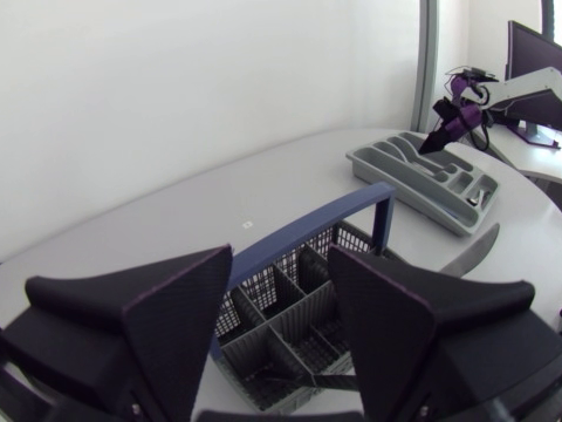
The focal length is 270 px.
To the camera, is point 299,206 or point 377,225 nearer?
point 377,225

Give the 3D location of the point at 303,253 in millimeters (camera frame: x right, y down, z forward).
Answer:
(28, 52, 319)

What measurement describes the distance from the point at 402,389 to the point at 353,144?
0.82m

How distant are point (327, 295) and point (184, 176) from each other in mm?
555

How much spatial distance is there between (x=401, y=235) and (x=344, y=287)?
1.434 ft

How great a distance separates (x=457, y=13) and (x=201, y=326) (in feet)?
6.96

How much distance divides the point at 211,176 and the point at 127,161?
0.23m

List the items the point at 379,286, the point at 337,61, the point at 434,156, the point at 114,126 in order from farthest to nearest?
1. the point at 337,61
2. the point at 434,156
3. the point at 114,126
4. the point at 379,286

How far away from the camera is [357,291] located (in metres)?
0.08

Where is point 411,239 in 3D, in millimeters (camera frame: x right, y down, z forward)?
(248, 58, 463)

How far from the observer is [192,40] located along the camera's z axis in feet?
1.70

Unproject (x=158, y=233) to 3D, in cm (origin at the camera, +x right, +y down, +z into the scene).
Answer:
(-25.7, 5.1, 51.7)

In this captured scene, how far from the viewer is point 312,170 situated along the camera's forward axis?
2.250 ft

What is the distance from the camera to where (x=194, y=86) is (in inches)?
23.09

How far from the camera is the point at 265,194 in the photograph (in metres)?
0.61

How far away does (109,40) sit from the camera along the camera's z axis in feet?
1.32

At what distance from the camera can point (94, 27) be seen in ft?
1.19

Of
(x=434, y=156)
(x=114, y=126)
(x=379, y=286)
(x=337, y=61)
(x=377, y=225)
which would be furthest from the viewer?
(x=337, y=61)

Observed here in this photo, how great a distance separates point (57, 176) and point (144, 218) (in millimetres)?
259

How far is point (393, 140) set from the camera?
0.71 meters

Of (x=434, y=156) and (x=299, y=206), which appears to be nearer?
(x=299, y=206)

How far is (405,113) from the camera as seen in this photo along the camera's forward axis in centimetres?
121.0

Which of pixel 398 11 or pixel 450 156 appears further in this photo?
pixel 398 11
